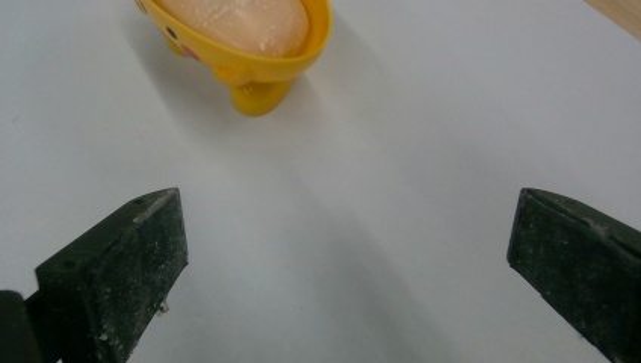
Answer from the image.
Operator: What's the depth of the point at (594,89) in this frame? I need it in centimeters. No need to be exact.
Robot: 20
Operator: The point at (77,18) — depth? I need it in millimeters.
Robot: 204
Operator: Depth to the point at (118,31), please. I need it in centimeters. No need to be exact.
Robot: 20
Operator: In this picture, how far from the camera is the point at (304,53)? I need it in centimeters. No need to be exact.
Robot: 15
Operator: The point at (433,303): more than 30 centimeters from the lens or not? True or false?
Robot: false
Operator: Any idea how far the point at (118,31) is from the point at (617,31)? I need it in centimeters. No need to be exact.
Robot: 32
